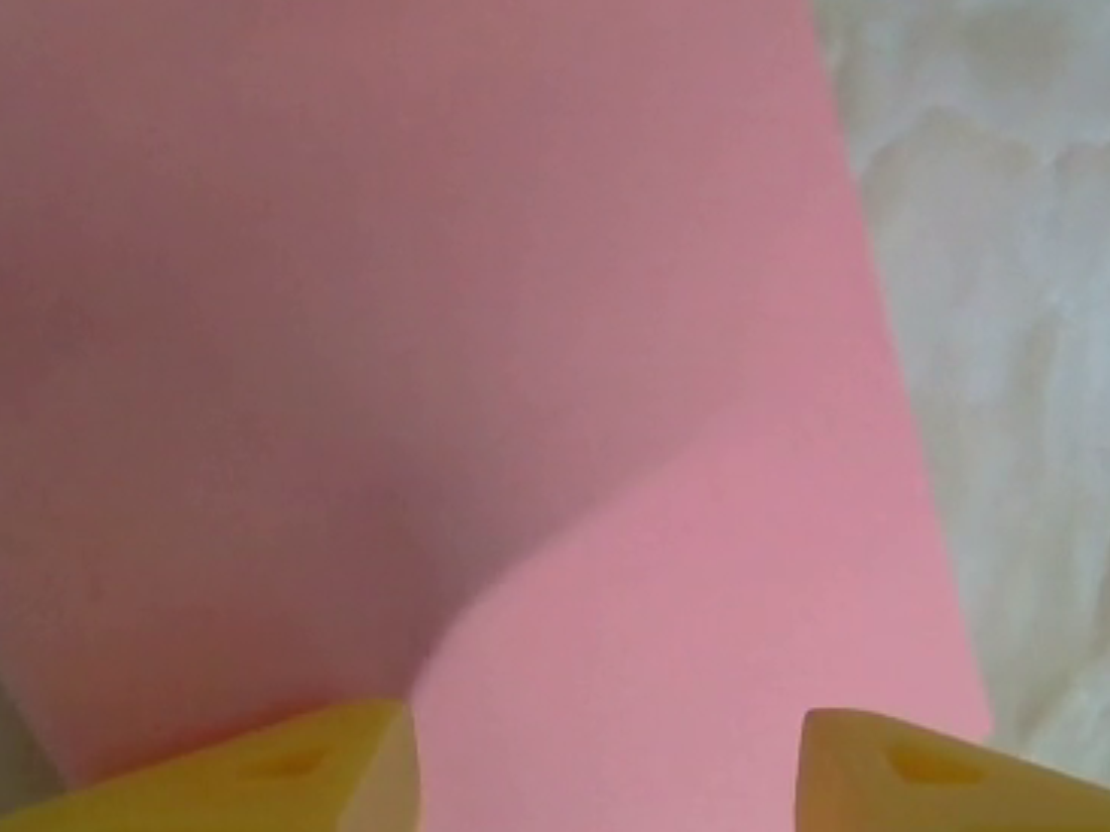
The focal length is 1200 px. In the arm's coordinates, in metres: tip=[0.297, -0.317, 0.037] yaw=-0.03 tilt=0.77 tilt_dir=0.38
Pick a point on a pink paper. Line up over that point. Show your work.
Pink paper: pixel (240, 98)
Where the gripper would land: (461, 671)
Offset right in the picture ≈ -0.020 m
Offset up in the picture ≈ 0.051 m
Picture right, in the arm's axes = (cos(yaw), sin(yaw)) = (cos(-0.03), sin(-0.03)) = (1.000, -0.030)
Picture up, in the arm's axes = (-sin(yaw), cos(yaw)) = (0.030, 1.000)
Move = offset right × picture right + offset up × picture up = -0.020 × (1.000, -0.030) + 0.051 × (0.030, 1.000) = (-0.018, 0.052) m
Goal = tip + move = (0.297, -0.317) + (-0.018, 0.052) = (0.279, -0.265) m
Distance to move = √((-0.018)² + 0.052²) = 0.055 m
Lined up already (within 0.02 m)? 0.055 ≥ 0.02, so no
